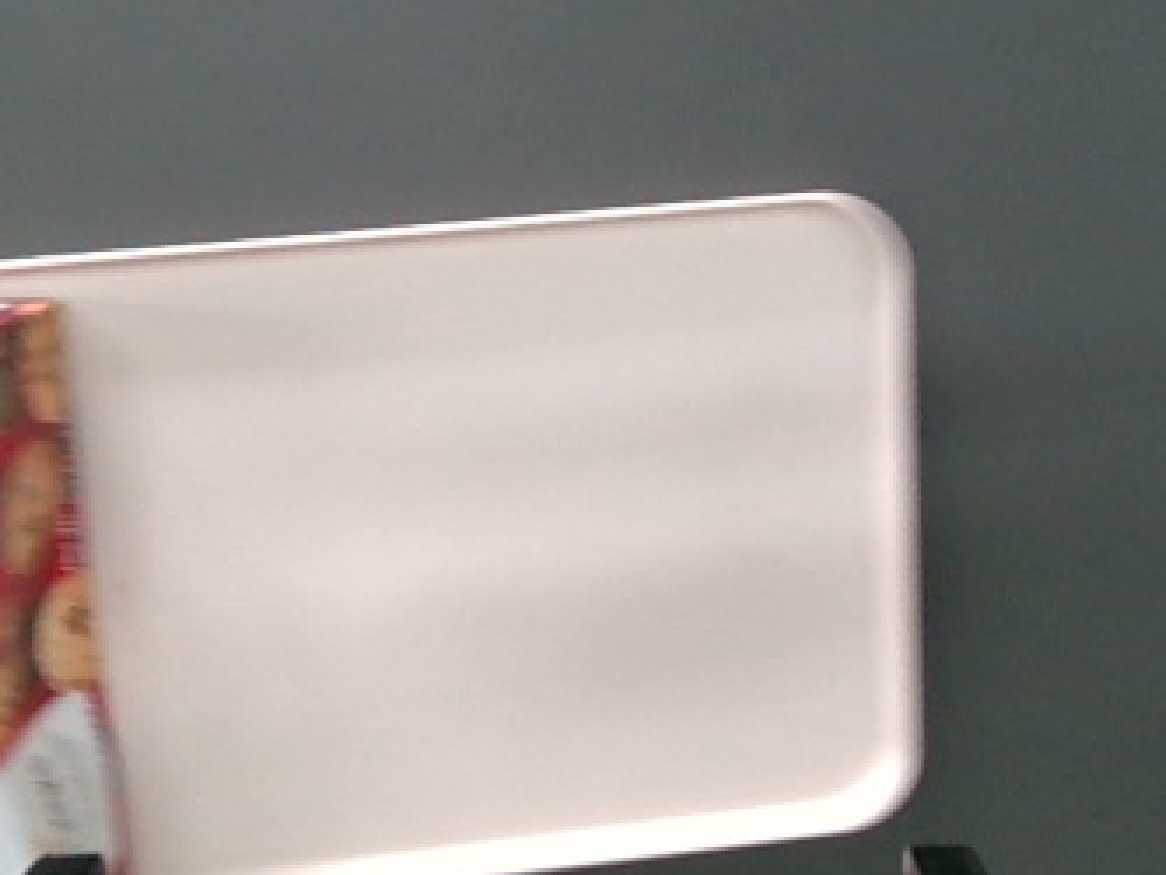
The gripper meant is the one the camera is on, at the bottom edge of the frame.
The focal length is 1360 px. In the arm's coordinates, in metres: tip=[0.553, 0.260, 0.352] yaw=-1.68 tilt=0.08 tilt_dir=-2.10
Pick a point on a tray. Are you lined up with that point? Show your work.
Tray: pixel (519, 544)
Going straight down, the gripper lands at: (488, 383)
Offset right in the picture ≈ 0.011 m
Offset up in the picture ≈ -0.060 m
Picture right, in the arm's axes = (cos(yaw), sin(yaw)) = (cos(-1.68), sin(-1.68)) = (-0.109, -0.994)
Picture up, in the arm's axes = (-sin(yaw), cos(yaw)) = (0.994, -0.109)
Move = offset right · picture right + offset up · picture up = 0.011 · (-0.109, -0.994) + (-0.060) · (0.994, -0.109) = (-0.061, -0.004) m
Goal = tip + move = (0.553, 0.260) + (-0.061, -0.004) = (0.492, 0.256) m
Distance to move = √((-0.061)² + (-0.004)²) = 0.061 m
Lined up (within 0.02 m)? 0.061 ≥ 0.02, so no
